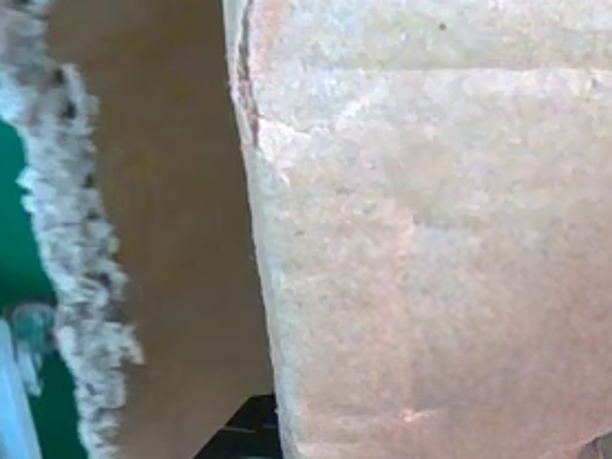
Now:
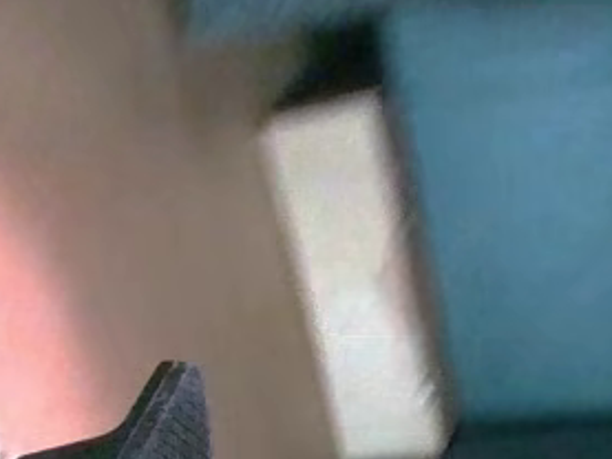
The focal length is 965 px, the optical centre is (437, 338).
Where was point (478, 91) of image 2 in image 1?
out of view
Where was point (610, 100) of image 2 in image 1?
out of view
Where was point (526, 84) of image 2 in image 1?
out of view
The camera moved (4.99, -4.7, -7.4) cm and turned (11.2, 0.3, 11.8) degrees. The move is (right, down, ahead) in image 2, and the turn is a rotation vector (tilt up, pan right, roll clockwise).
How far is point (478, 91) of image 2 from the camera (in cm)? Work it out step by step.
In image 1: out of view, so can't triangulate
Depth ≈ 42.1 cm
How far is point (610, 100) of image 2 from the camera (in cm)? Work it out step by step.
In image 1: out of view, so can't triangulate
Depth ≈ 41.1 cm
